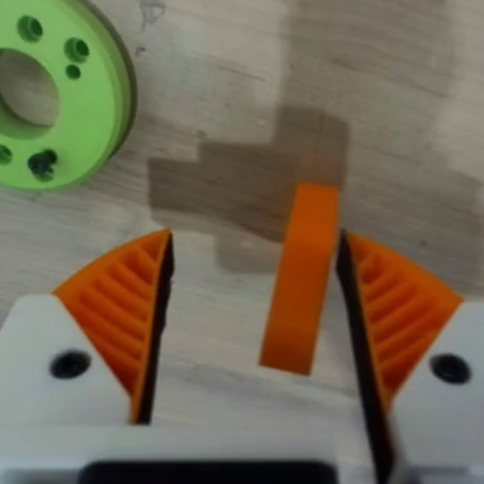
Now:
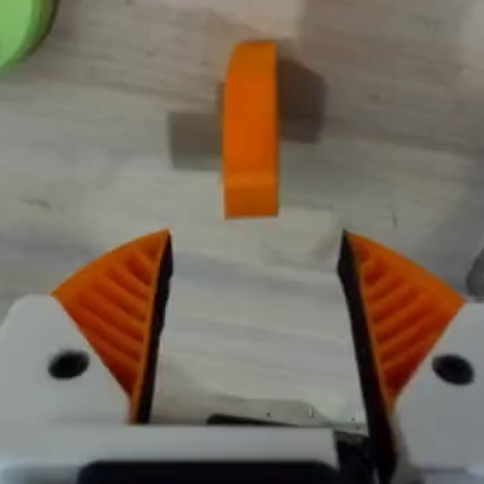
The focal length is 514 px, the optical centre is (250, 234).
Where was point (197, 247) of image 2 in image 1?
[224, 361]
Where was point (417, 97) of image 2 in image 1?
[463, 246]
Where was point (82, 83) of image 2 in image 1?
[138, 200]
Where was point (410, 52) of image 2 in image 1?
[462, 207]
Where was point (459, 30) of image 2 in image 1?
out of view
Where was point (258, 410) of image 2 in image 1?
out of view
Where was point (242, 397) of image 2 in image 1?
out of view
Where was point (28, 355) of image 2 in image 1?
on the gripper
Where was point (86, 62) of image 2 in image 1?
[146, 182]
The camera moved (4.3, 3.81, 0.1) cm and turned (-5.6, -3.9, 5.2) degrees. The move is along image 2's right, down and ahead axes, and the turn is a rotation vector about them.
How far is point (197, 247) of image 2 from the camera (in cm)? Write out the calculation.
Match in image 1: (224, 361)
Lens distortion: small
Corrected for the turn = (224, 361) rotated by (5.6, 3.9, -5.2) degrees = (268, 309)
Disparity in x = 268 - 197 = 71 px
Pixels from centre = 268 - 250 = 18 px
Depth = (focal length × move right - pixels from centre × move ahead) / disparity = (514 × 4.3 - 18 × 0.1) / 71 = (2210.2 - 1.8) / 71 = 2208.4 / 71 = 31.1 cm
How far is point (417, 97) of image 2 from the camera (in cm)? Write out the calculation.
Match in image 1: (463, 246)
Lens distortion: small
Corrected for the turn = (463, 246) rotated by (5.6, 3.9, -5.2) degrees = (504, 174)
Disparity in x = 504 - 417 = 87 px
Pixels from centre = 504 - 250 = 254 px
Depth = (focal length × move right - pixels from centre × move ahead) / disparity = (514 × 4.3 - 254 × 0.1) / 87 = (2210.2 - 25.4) / 87 = 2184.8 / 87 = 25.1 cm
